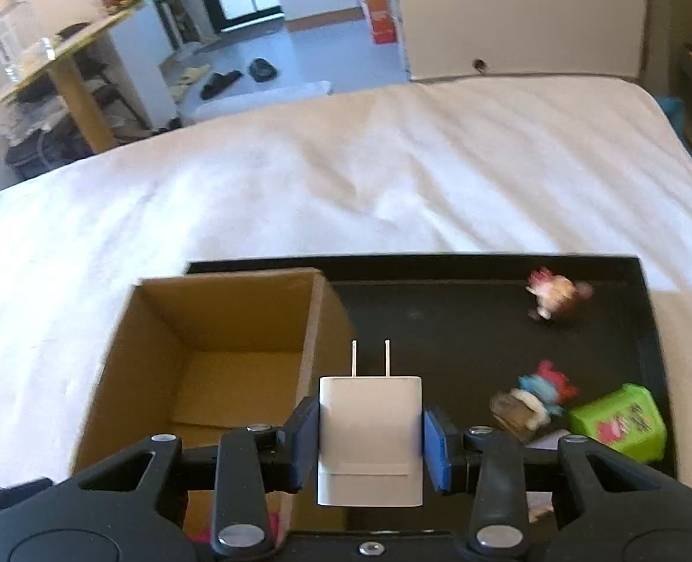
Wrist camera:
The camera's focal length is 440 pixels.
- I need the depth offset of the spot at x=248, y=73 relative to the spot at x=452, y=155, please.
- roughly 1.681 metres
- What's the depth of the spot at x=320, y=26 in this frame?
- roughly 2.488 metres
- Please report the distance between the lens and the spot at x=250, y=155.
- roughly 0.617 metres
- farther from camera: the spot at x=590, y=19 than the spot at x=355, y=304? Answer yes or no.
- yes
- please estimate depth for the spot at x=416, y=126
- roughly 0.566 metres
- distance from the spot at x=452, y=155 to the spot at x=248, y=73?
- roughly 2.062 metres
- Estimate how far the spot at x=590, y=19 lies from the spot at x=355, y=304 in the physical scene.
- roughly 1.561 metres
